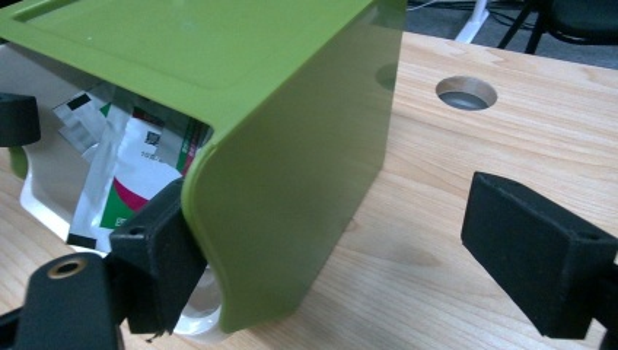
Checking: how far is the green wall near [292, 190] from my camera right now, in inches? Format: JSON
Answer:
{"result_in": 4.2}
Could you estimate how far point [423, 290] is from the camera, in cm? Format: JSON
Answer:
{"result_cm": 16.8}
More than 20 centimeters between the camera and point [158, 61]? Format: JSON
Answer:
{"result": false}
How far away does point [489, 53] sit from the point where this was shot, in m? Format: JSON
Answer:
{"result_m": 0.310}
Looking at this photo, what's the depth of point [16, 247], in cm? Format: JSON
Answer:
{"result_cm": 20.7}
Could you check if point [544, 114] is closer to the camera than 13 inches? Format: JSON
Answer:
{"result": true}
